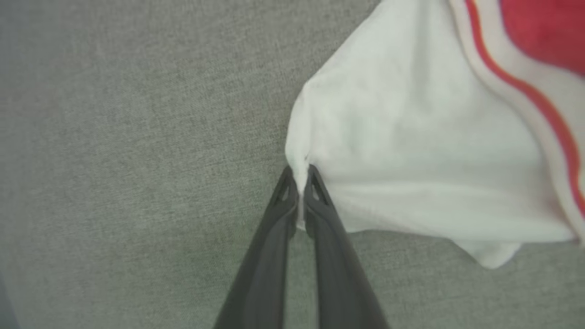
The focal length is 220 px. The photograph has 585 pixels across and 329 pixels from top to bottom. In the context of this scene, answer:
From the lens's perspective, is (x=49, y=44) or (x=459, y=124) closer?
(x=459, y=124)

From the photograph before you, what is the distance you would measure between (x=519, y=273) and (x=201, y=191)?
0.152 m

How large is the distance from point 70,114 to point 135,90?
44 mm

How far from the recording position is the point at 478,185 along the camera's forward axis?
0.094 metres

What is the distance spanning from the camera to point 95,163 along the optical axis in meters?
0.114

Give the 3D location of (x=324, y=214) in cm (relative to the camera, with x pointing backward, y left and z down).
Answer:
(-7.5, -1.1, 2.0)

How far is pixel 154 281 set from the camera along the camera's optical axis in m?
0.112

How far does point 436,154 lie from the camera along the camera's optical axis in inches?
3.70

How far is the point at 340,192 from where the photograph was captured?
9.9cm

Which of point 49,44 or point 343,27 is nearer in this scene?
point 343,27

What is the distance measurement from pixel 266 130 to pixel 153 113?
5.7cm

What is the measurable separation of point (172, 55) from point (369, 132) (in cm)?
10.0

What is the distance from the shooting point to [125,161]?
11.1 centimetres

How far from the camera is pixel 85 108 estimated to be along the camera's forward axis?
0.114m

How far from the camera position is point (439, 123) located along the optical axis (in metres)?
0.094

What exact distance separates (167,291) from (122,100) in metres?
0.100

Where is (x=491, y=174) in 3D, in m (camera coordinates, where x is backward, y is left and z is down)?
(-0.093, -0.086, 0.008)

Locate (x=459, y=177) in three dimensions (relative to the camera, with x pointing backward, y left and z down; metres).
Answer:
(-0.095, -0.073, 0.009)

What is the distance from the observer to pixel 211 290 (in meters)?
0.109
